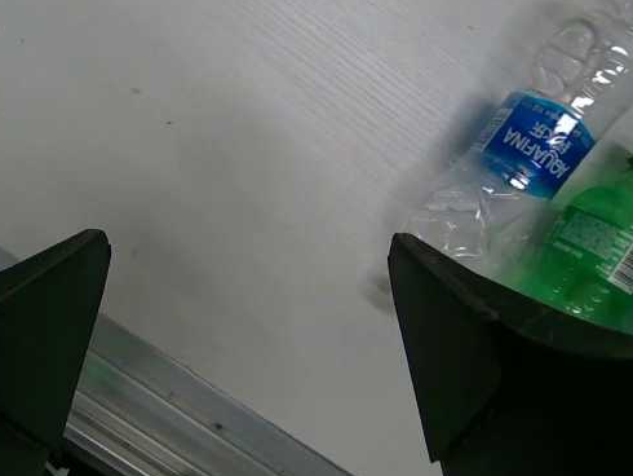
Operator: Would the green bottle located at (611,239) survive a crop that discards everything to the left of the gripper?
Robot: Yes
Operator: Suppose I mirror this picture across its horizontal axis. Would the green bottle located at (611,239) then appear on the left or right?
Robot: Right
